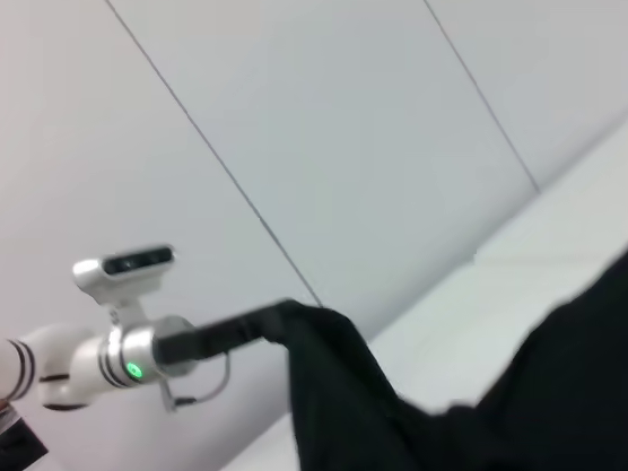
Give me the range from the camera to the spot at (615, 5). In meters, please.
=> 1.113 m
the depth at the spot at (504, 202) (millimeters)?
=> 1058 mm
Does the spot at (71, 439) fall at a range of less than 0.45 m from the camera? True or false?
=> False
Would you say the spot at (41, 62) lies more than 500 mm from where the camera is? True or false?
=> True
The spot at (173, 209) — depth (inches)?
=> 35.9 in
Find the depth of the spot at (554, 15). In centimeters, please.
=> 108.1 cm
